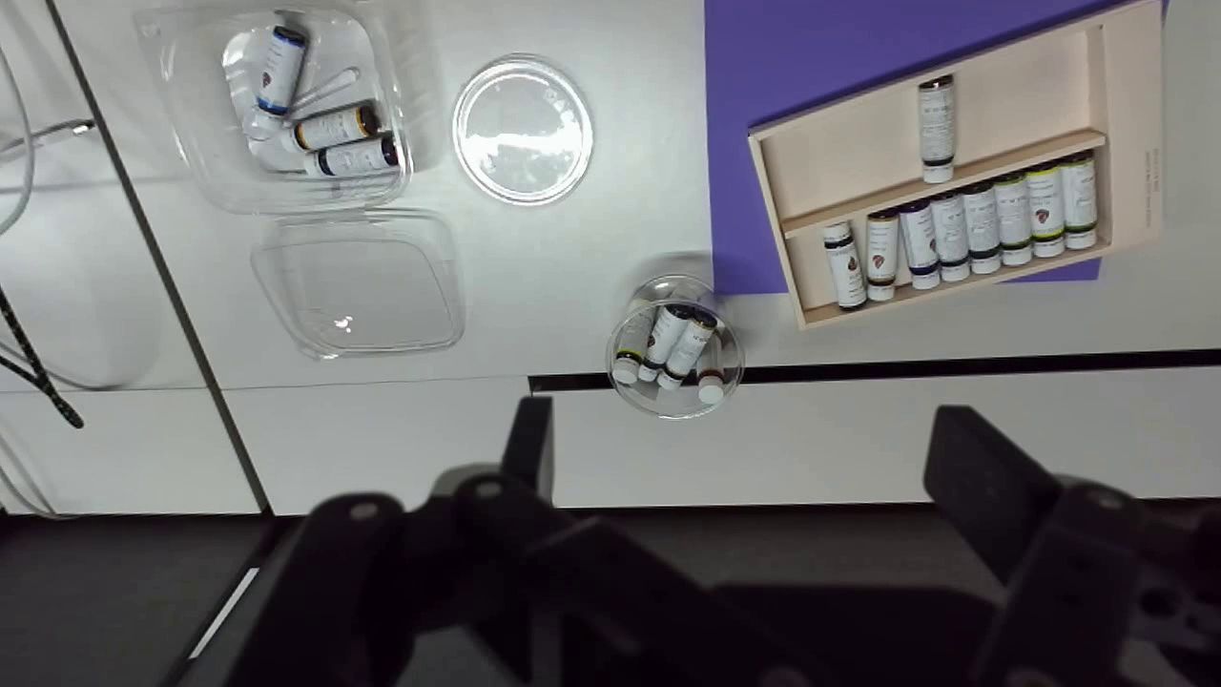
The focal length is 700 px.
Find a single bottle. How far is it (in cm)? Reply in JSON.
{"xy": [937, 128], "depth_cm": 53.3}
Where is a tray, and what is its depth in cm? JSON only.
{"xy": [1031, 100], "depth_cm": 53.6}
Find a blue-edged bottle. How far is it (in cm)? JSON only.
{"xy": [283, 70], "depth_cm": 56.4}
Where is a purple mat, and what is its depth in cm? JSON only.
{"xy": [801, 57], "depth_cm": 53.9}
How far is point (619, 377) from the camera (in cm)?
60.4
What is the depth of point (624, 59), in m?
0.55
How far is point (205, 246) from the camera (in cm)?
66.4
